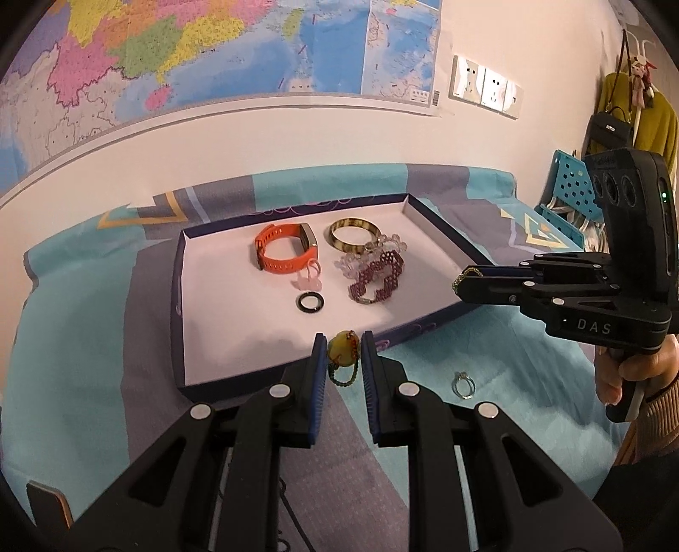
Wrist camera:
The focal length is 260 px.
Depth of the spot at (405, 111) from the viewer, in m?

The spot at (405, 111) sits about 0.356 m away.

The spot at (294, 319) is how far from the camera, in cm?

Depth: 21.0 cm.

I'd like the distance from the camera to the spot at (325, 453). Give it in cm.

I'd estimate 13.5 cm.

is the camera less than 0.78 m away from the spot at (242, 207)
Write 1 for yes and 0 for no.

1

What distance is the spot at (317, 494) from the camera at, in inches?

Approximately 4.5 in.

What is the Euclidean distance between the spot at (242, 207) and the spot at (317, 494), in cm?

Somewhere around 33.5 cm.

